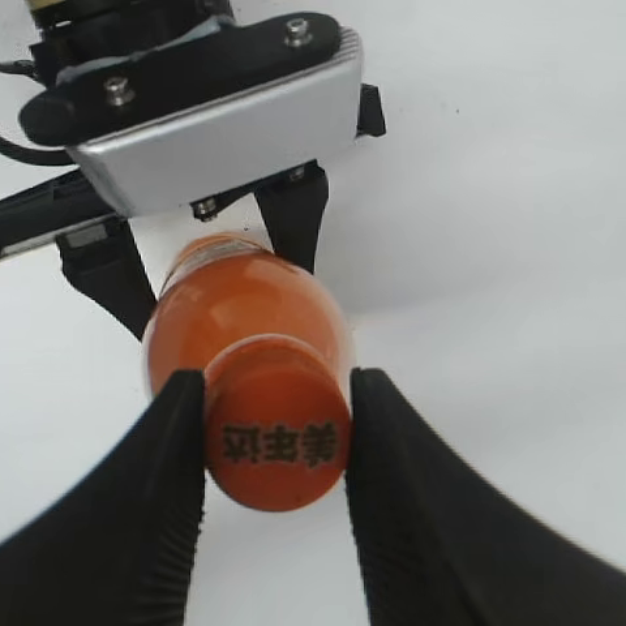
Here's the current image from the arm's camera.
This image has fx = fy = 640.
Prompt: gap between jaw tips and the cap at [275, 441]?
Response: 4 millimetres

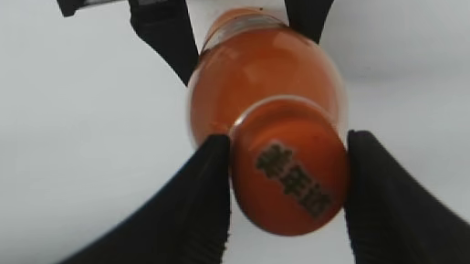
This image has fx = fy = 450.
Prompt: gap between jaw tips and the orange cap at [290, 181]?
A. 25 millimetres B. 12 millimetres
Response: B

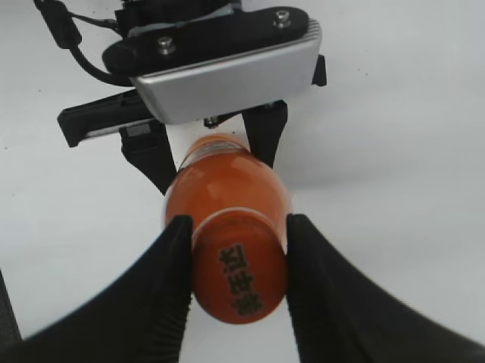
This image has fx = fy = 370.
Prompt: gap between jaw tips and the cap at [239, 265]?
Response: 14 millimetres

